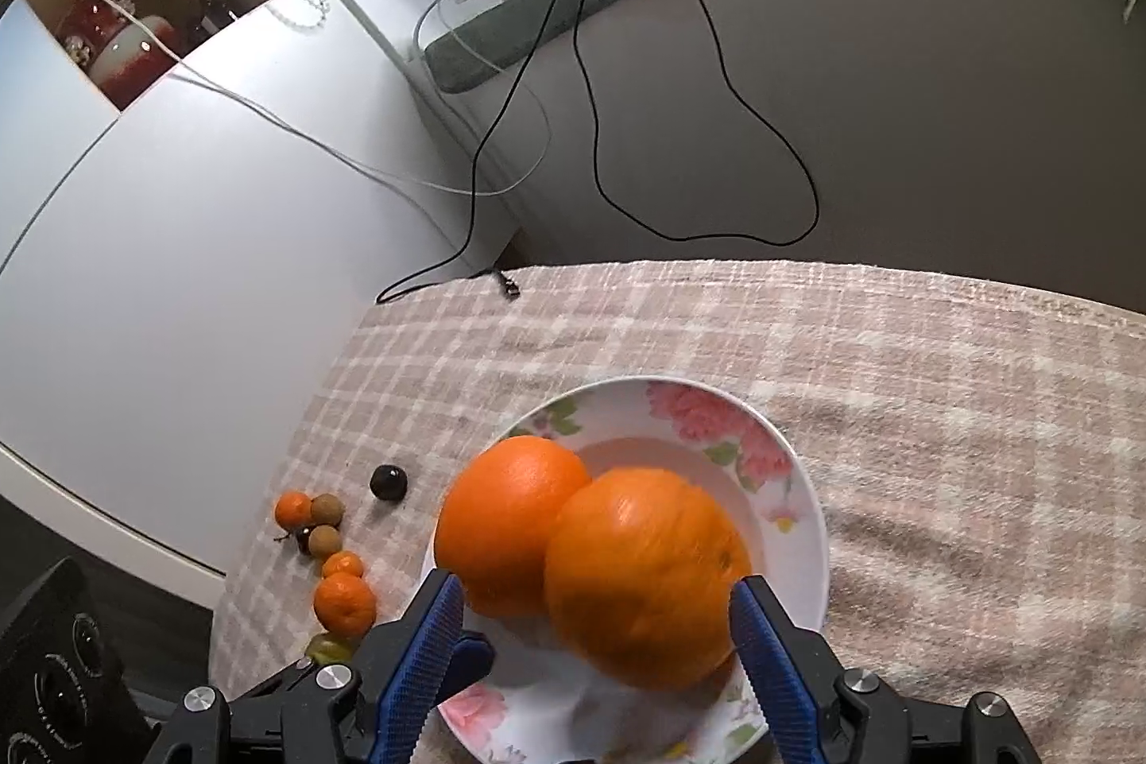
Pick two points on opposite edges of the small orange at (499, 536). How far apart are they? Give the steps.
Real size ≈ 7.3 cm
Edge pixels: (473, 609), (536, 436)
Size in pixels = √((536 - 473)² + (609 - 436)²) = 184 px
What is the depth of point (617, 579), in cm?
13.6
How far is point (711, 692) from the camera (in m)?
0.15
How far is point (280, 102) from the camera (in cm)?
35.2
